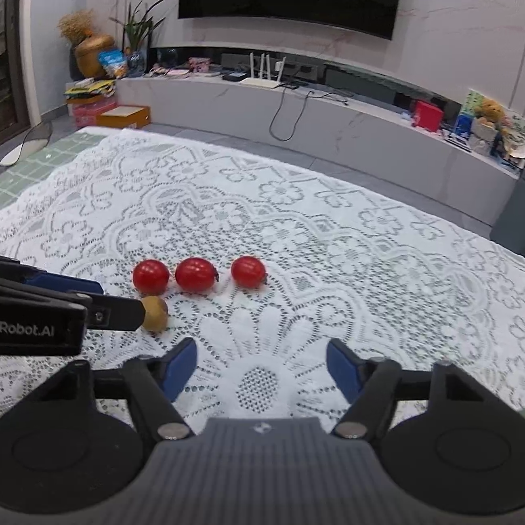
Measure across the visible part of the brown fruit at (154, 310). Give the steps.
Real size ~ 2.9 cm
Opposite edges: (154, 295), (155, 333)
Size in pixels = sqrt((155 - 154)**2 + (333 - 295)**2) = 38 px
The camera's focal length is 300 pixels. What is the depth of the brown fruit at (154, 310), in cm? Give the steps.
Distance from the camera = focal length * real size / size in pixels = 300 * 2.9 / 38 = 22.9 cm
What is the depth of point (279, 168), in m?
0.444
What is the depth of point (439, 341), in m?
0.247
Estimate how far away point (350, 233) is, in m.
0.346
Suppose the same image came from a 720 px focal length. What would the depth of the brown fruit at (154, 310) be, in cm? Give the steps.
Distance from the camera = focal length * real size / size in pixels = 720 * 2.9 / 38 = 54.9 cm
